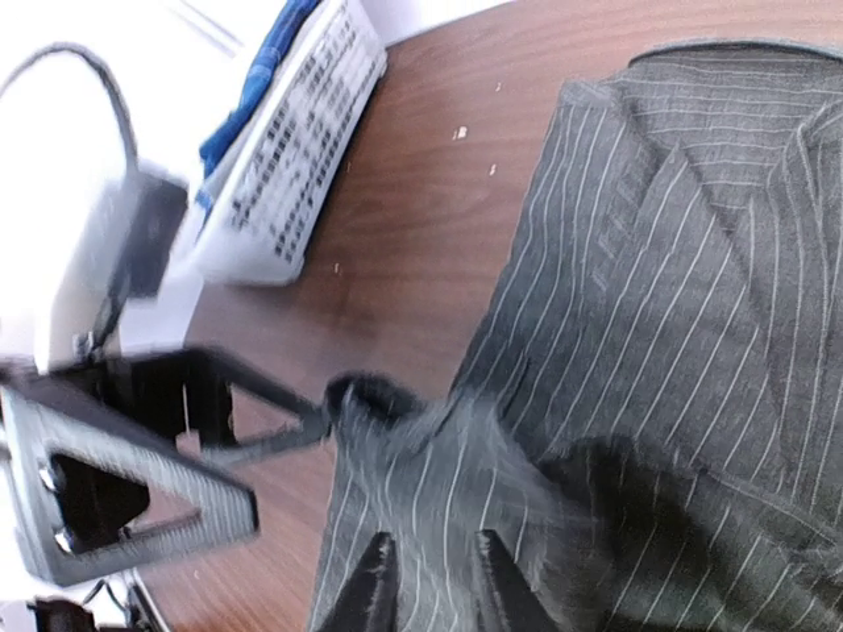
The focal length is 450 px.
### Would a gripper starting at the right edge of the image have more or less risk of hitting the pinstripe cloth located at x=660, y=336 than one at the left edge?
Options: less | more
more

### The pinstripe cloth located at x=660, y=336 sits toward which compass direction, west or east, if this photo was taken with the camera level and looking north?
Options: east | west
east

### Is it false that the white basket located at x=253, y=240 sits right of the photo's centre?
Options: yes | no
yes

